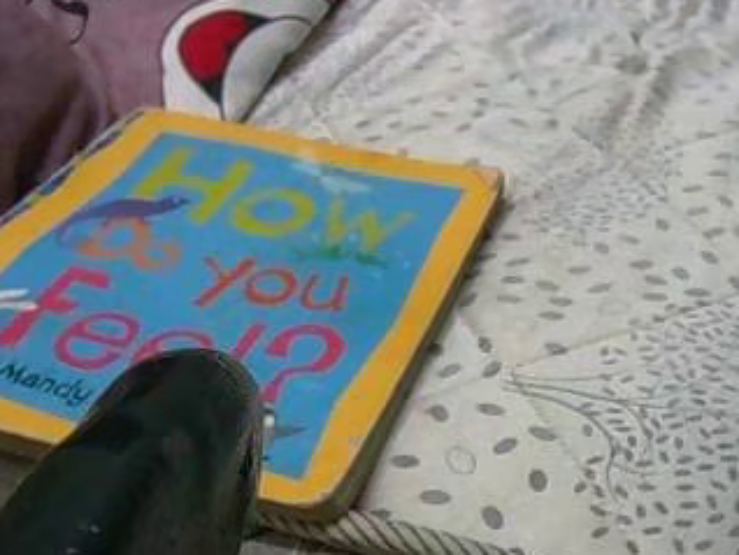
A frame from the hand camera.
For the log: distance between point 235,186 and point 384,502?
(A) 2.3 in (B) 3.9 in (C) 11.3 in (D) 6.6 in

(D)

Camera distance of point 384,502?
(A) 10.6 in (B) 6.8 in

(A)

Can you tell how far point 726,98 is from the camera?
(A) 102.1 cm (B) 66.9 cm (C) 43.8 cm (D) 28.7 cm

(C)

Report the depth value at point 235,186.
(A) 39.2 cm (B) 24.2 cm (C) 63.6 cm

(A)

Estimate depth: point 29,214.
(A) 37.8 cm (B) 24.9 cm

(A)

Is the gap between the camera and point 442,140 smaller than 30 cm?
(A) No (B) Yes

(A)

